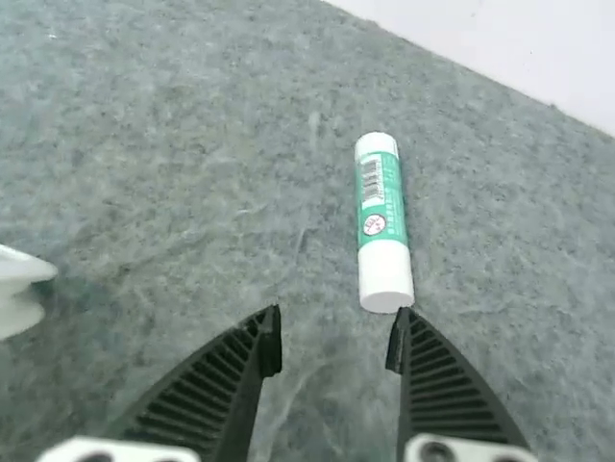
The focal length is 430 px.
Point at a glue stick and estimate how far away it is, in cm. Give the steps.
Position in the image: (385, 271)
Endpoints: (358, 223), (404, 221)
Size in pixels = √((404 - 358)² + (223 - 221)²) = 46 px
Physical size ≈ 2.5 cm
Distance from the camera = focal length × physical size / size in pixels = 430 × 2.5 / 46 = 23.4 cm
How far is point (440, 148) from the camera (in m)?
0.304
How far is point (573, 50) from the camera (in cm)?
33.0
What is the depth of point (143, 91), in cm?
26.3
